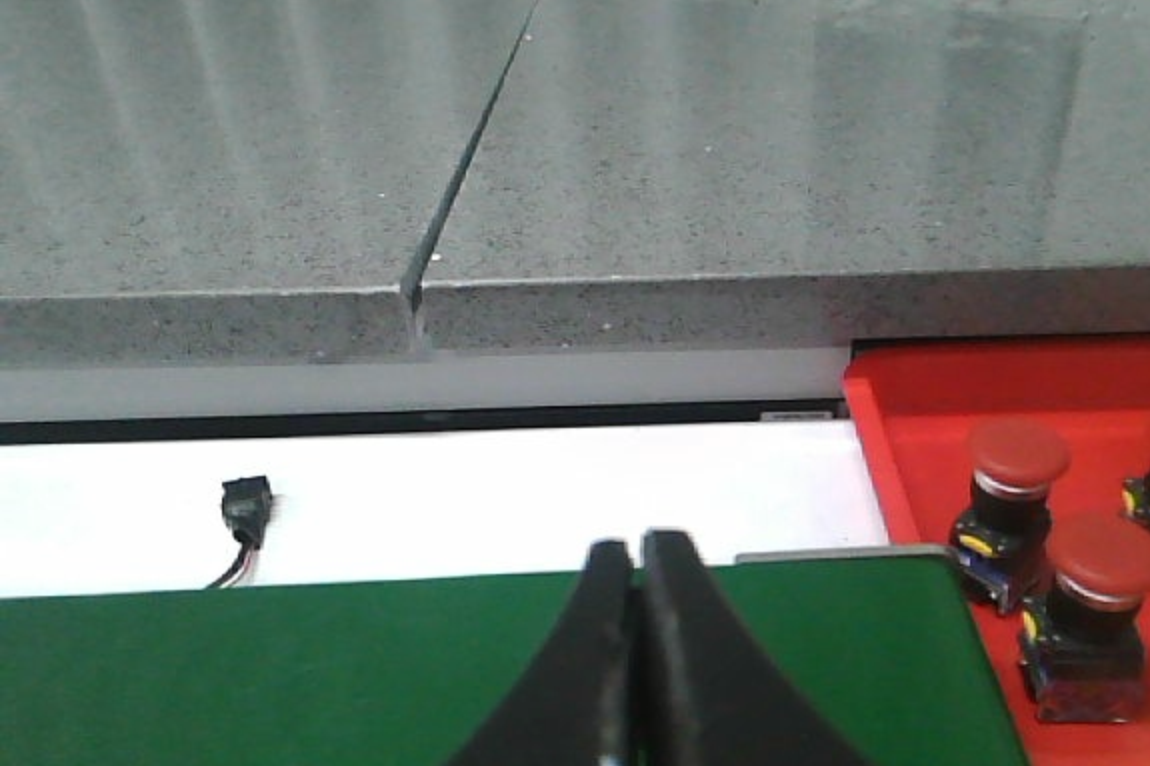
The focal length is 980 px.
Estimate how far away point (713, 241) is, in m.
0.507
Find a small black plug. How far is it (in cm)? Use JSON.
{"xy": [247, 497], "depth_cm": 47.9}
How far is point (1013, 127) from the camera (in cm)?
61.7
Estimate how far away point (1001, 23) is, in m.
0.804
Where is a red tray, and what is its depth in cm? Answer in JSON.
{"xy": [917, 397], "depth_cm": 52.1}
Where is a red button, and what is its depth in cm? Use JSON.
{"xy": [1015, 451], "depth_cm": 38.2}
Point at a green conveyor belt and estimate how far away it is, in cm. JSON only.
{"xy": [273, 717], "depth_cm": 30.7}
